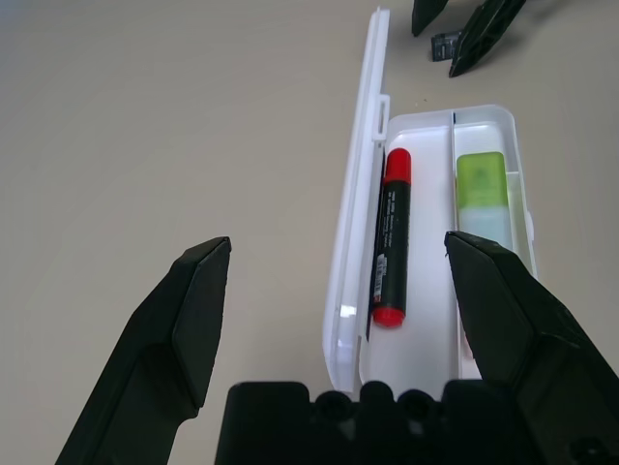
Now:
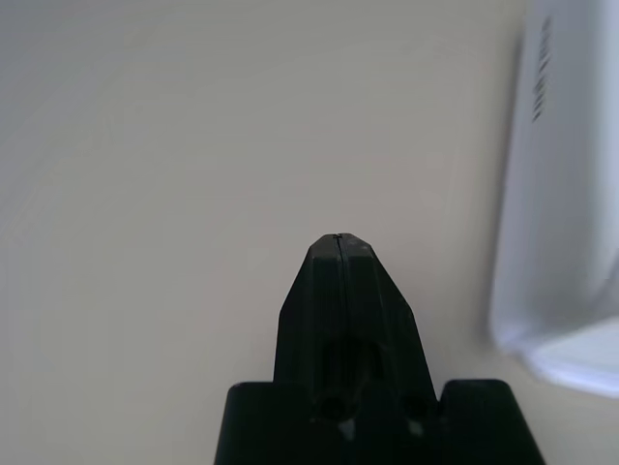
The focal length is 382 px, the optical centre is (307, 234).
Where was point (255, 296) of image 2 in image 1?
hidden
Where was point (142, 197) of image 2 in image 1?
[46, 300]
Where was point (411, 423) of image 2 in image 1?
on the gripper
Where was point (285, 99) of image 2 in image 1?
[176, 197]
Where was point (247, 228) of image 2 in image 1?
hidden
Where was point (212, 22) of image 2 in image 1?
[111, 128]
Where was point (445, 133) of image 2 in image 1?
[304, 219]
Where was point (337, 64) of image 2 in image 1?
[219, 164]
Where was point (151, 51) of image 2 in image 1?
[54, 157]
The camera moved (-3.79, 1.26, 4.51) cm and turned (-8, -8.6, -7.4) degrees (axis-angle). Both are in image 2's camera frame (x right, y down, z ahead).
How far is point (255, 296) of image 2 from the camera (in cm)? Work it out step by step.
Match in image 1: hidden, so can't triangulate
Depth ≈ 20.8 cm
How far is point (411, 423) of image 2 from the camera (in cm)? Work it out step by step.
Match in image 1: it moves with the camera, so can't triangulate
Depth ≈ 5.8 cm
